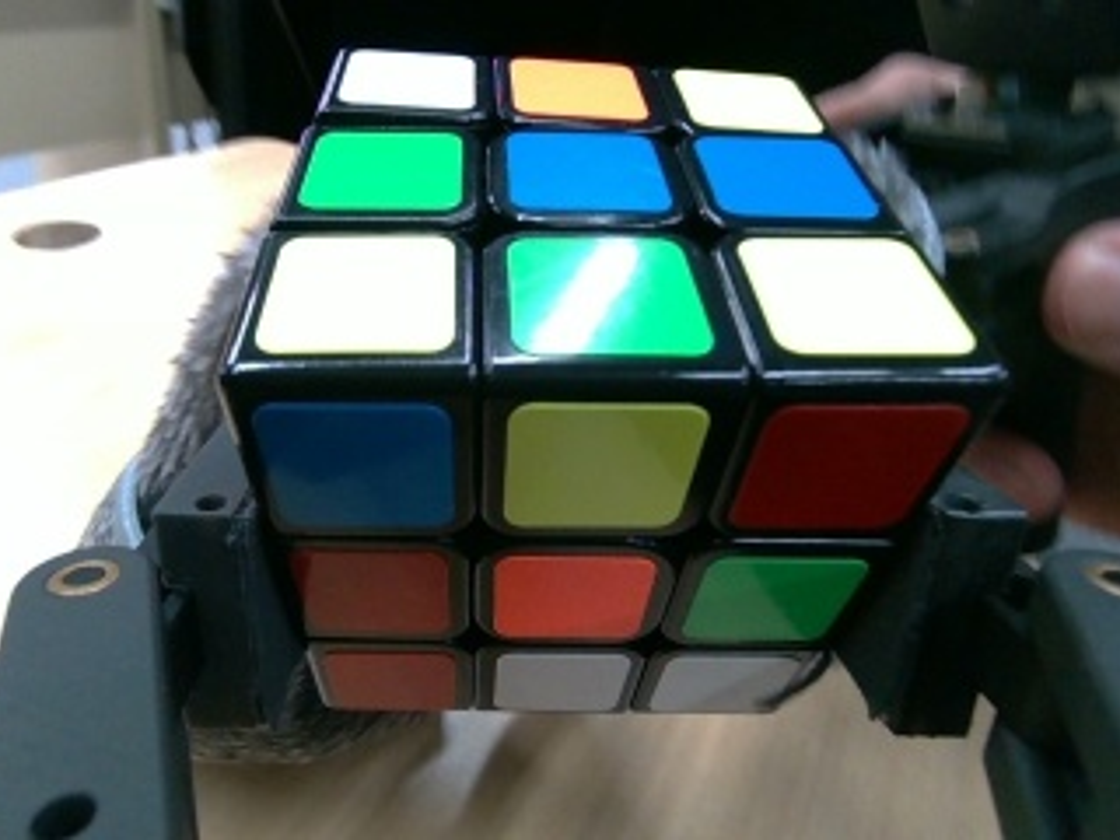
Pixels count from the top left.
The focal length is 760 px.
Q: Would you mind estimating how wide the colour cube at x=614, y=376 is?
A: ~0.066 metres.
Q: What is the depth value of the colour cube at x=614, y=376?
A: ~0.064 metres.
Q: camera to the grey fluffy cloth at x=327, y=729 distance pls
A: ~0.157 metres.
